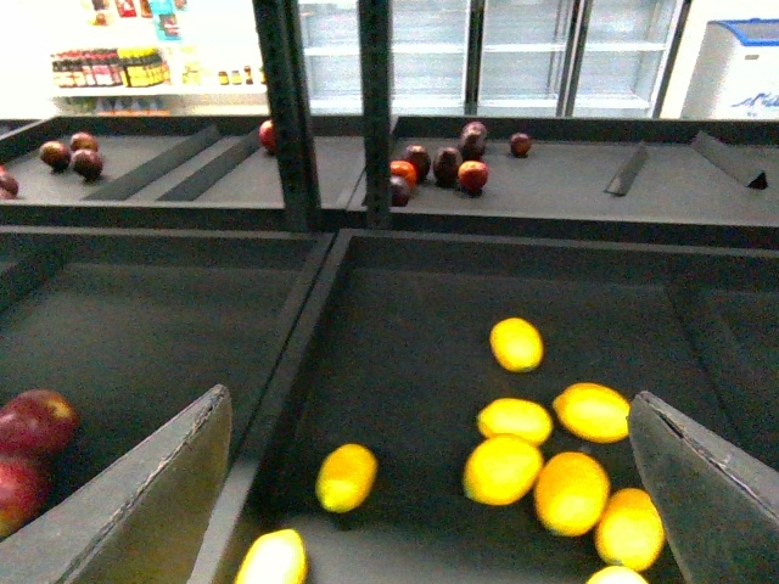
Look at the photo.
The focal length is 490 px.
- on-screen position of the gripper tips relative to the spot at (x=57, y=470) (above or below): above
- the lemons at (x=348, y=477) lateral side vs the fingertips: left
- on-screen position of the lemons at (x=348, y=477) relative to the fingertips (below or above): below
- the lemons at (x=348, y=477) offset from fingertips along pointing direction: 27.3 cm
